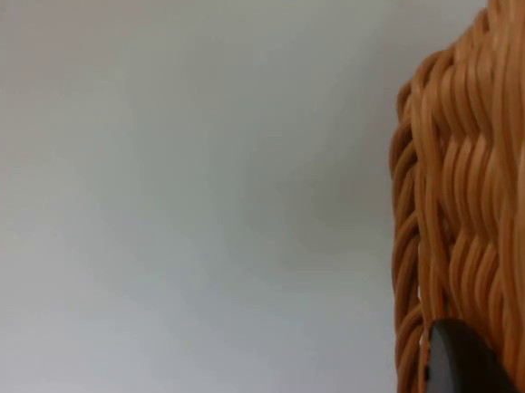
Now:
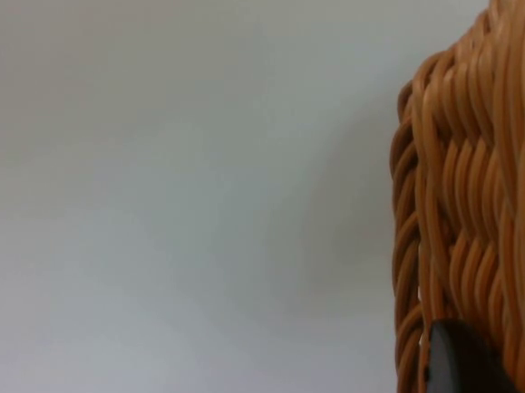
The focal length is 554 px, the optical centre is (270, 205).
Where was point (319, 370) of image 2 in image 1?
[223, 288]
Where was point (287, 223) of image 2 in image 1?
[160, 141]
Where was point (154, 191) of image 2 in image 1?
out of view
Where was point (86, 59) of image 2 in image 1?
out of view
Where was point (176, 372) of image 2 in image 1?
[54, 318]
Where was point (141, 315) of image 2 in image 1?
[0, 268]
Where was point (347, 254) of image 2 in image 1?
[239, 163]
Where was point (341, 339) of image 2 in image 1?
[244, 252]
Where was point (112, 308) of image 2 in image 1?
out of view
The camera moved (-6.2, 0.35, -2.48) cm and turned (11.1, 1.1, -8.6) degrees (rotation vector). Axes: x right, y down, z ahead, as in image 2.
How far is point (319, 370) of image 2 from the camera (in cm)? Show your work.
Same point in image 1: (223, 288)
Lens distortion: small
With the camera's turn undone = (223, 288) rotated by (-11.1, -1.1, 8.6) degrees = (189, 393)
Disparity in x = 189 - 319 = -130 px
Pixels from centre = 189 - 270 = -81 px
Depth = (focal length * move right - pixels from centre * move ahead) / disparity = (554 * (-6.2) - (-81) * (-2.48)) / (-130) = (-3434.8 - 200.88) / (-130) = -3635.68 / (-130) = 28.0 cm
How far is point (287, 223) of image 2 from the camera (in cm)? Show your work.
Same point in image 1: (160, 141)
Lens distortion: small
With the camera's turn undone = (160, 141) rotated by (-11.1, -1.1, 8.6) degrees = (152, 232)
Disparity in x = 152 - 287 = -135 px
Pixels from centre = 152 - 270 = -118 px
Depth = (focal length * move right - pixels from centre * move ahead) / disparity = (554 * (-6.2) - (-118) * (-2.48)) / (-135) = (-3434.8 - 292.64) / (-135) = -3727.44 / (-135) = 27.6 cm
